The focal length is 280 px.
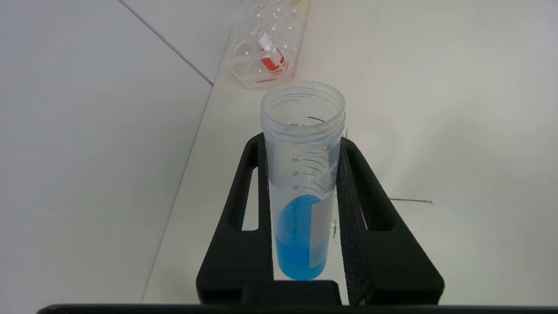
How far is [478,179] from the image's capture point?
27.9cm

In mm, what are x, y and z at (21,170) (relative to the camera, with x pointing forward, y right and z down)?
(291, -266, 16)

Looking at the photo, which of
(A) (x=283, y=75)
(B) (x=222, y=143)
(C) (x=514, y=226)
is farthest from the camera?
(B) (x=222, y=143)

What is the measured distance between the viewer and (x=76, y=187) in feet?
1.10

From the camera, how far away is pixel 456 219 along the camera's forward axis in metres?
0.27

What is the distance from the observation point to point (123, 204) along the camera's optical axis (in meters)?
0.39

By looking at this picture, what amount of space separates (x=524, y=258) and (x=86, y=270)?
464mm

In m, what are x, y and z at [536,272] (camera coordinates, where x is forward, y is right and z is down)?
(0.232, 0.216, 0.097)

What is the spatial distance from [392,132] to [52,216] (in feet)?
1.33

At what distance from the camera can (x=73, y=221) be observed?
333 millimetres

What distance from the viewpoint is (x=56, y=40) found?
32.5 cm

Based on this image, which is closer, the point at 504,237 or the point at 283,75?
the point at 504,237

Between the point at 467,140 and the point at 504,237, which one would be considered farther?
the point at 467,140

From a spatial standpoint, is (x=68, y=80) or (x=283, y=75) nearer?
(x=68, y=80)

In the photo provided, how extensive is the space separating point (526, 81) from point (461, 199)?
0.477 ft

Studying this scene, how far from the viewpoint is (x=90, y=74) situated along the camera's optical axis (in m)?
0.35

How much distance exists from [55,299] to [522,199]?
1.644 ft

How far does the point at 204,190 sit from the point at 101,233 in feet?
0.51

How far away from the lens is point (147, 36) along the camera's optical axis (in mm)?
423

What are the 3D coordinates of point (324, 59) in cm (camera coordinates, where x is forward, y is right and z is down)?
(43.9, 7.6, -14.9)

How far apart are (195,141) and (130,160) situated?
14.1 cm

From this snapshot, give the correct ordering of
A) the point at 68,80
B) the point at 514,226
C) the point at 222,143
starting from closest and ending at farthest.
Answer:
the point at 514,226, the point at 68,80, the point at 222,143

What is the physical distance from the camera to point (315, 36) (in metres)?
0.47
